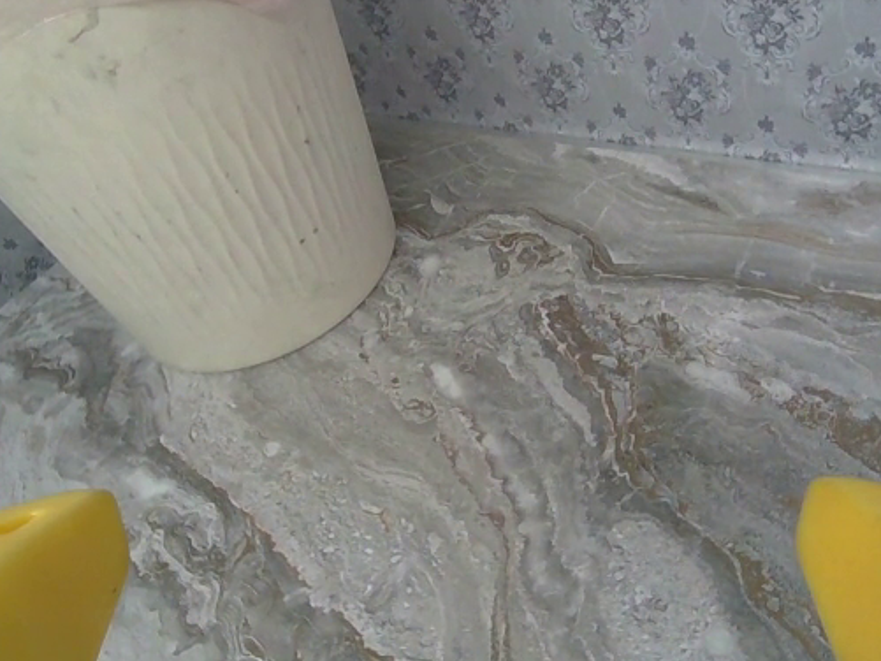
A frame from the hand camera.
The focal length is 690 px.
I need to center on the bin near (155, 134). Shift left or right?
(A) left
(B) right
(A)
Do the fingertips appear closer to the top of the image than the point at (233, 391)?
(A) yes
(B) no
(B)
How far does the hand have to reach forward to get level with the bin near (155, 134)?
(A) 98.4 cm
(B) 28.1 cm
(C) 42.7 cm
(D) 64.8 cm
(B)
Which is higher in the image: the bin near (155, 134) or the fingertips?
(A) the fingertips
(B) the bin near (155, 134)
(B)
